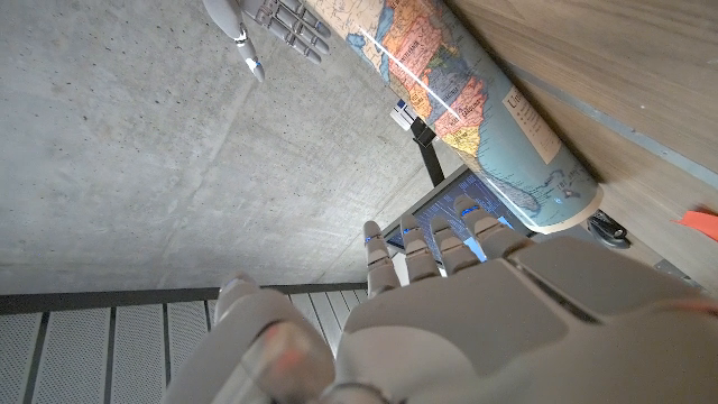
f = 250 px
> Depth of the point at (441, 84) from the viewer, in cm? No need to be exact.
About 27 cm.
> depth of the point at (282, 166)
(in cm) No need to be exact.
111 cm from the camera.
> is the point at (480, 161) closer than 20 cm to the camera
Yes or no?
No
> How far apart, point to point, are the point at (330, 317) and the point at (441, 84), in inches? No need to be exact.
Best guess: 78 in.
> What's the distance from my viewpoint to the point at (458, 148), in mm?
About 319 mm from the camera.
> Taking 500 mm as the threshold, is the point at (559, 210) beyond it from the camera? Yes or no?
No
